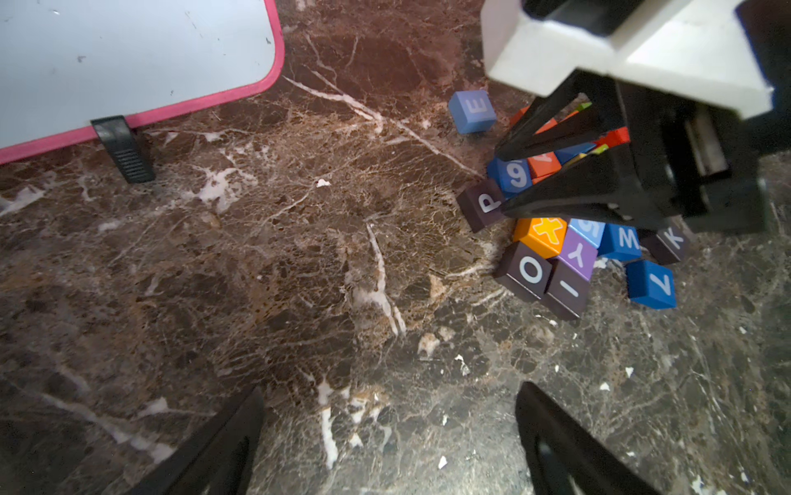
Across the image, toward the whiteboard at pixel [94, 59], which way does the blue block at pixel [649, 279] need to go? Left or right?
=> left
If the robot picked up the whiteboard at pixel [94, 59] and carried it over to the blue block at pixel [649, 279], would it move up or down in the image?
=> down
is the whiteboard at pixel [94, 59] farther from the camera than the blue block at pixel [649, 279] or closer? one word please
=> closer
